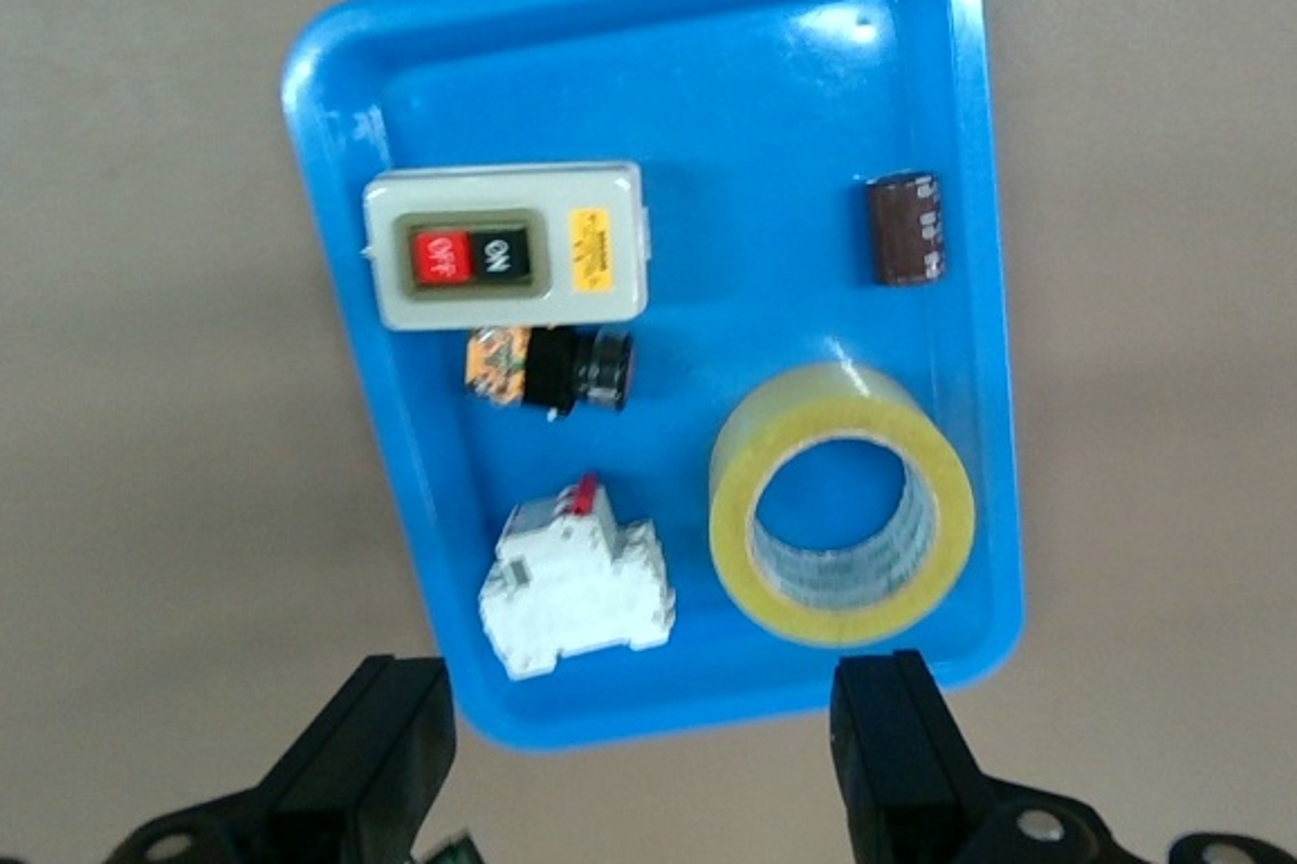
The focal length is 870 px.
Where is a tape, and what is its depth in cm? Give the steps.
Location: (858, 593)
Edges: (712, 504), (972, 504)
Size in pixels = 972 - 712 = 260 px
Physical size ≈ 10.7 cm
Distance = focal length · physical size / size in pixels = 870 · 10.7 / 260 = 35.8 cm
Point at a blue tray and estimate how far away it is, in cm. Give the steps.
Location: (777, 66)
Edges: (367, 385), (1001, 283)
Size in pixels = √((1001 - 367)² + (385 - 283)²) = 642 px
Physical size ≈ 26.0 cm
Distance = focal length · physical size / size in pixels = 870 · 26.0 / 642 = 35.2 cm
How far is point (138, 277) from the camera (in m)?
0.370
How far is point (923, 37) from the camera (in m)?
0.338
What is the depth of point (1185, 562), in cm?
42.0
